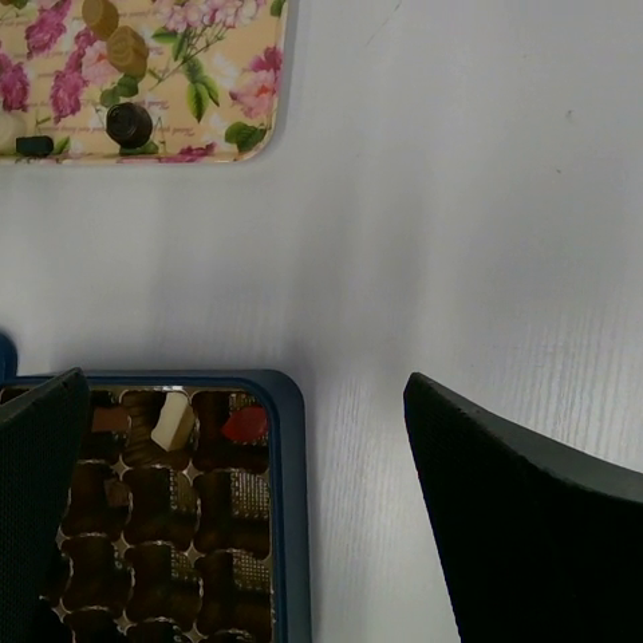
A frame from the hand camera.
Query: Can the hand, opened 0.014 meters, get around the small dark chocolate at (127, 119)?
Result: no
